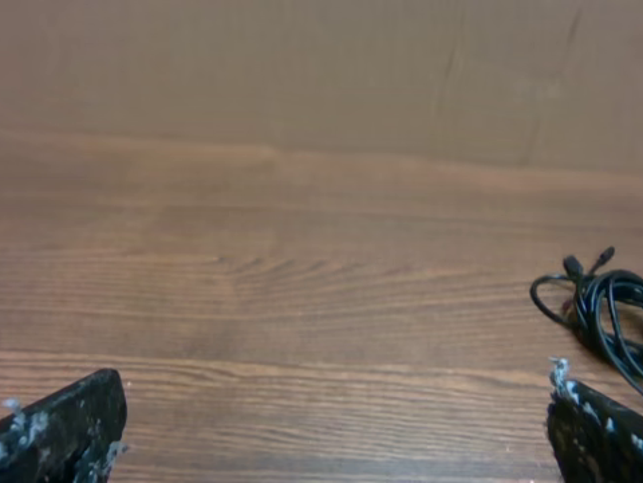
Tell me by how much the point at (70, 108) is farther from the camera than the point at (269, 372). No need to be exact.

28 centimeters

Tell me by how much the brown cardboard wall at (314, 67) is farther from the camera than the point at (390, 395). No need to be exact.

25 centimeters

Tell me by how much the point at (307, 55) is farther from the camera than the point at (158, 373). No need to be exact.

24 centimeters

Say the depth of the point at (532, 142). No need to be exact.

61 centimeters

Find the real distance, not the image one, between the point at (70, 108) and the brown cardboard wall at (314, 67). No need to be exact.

34 centimeters

